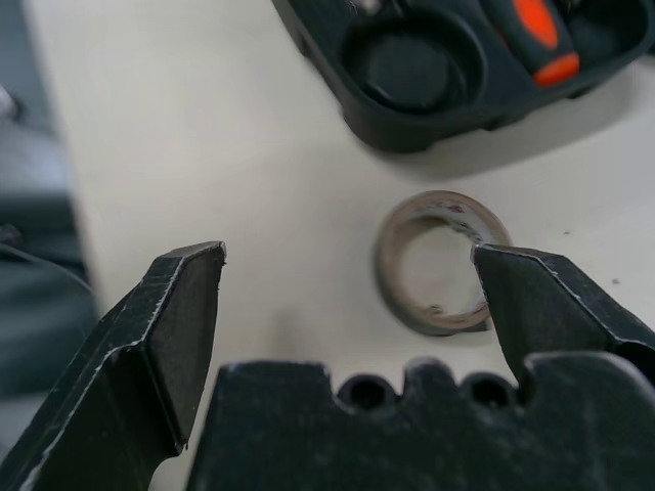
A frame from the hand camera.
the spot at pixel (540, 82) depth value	16.5 centimeters
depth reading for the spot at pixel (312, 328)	14.0 centimeters
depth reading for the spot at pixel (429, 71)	16.6 centimeters
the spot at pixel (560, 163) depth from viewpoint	17.1 centimeters
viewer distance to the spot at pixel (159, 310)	6.4 centimeters
